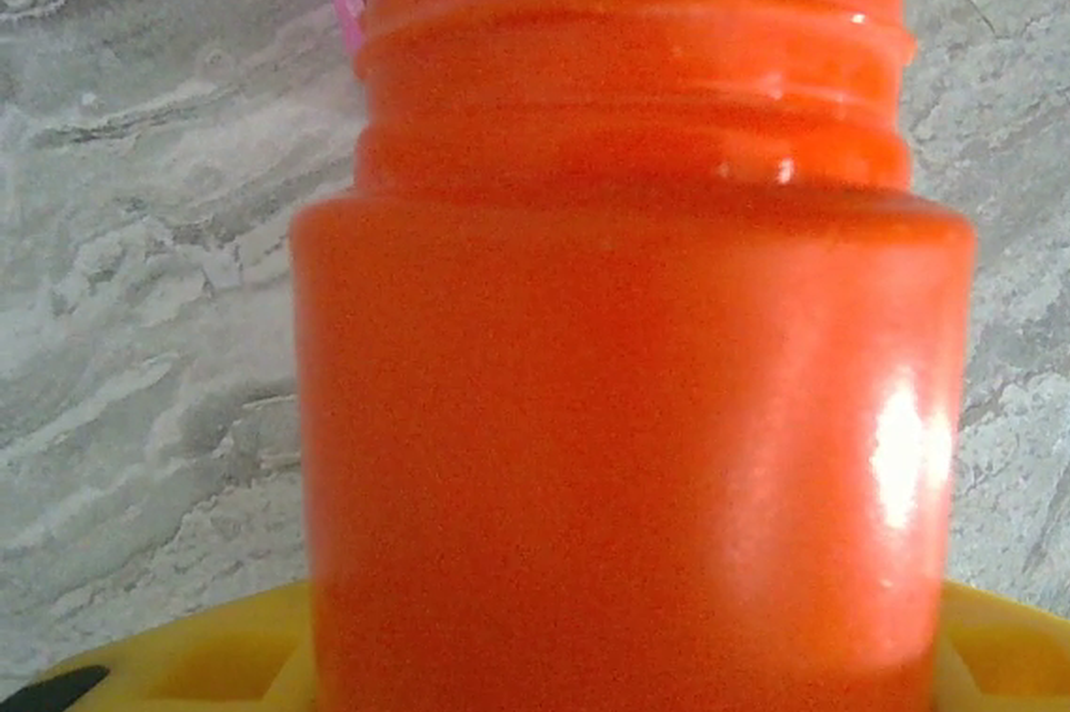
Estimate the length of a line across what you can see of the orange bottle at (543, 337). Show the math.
Physical size ≈ 5.2 cm
Edges: (299, 337), (961, 337)
Size in the image = 961 − 299 = 662 px
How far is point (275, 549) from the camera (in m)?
0.114
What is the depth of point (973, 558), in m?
0.158
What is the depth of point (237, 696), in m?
0.069
